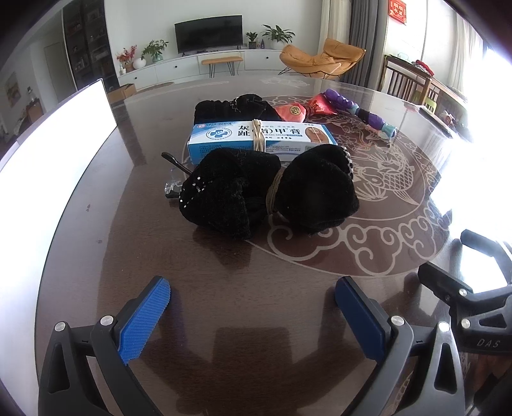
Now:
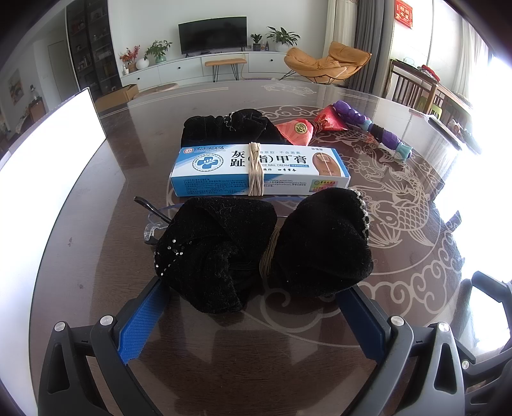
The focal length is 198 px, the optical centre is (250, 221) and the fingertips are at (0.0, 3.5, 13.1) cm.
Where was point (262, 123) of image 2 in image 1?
[262, 105]
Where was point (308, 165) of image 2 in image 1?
[302, 135]
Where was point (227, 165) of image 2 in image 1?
[235, 135]
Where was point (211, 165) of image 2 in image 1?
[222, 135]
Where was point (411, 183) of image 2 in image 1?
[395, 156]
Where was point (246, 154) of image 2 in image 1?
[250, 128]
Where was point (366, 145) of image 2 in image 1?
[354, 126]
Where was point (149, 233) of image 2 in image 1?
[170, 188]
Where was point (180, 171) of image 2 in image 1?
[196, 140]
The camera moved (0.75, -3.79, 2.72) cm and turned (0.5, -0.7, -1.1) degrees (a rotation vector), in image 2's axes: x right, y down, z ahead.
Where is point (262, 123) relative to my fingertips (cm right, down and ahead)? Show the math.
Same point in image 1: (262, 105)
Lens distortion: too large to triangulate
Depth by eye: about 17.6 cm
Right of the camera: about 1.2 cm
Down from the camera: about -9.6 cm
Offset = (right, down, depth) - fingertips = (1.2, -9.6, 17.6) - (0.0, 3.5, 13.1) = (1.2, -13.1, 4.5) cm
Would the fingertips close on that exact spot? no
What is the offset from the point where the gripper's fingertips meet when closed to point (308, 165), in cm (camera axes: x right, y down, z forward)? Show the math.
Same point in image 1: (302, 135)
Lens distortion: too large to triangulate
Depth by eye: about 15.4 cm
Right of the camera: about 4.8 cm
Down from the camera: about -4.6 cm
Offset = (right, down, depth) - fingertips = (4.8, -4.6, 15.4) - (0.0, 3.5, 13.1) = (4.8, -8.1, 2.3) cm
Would the fingertips close on that exact spot? no
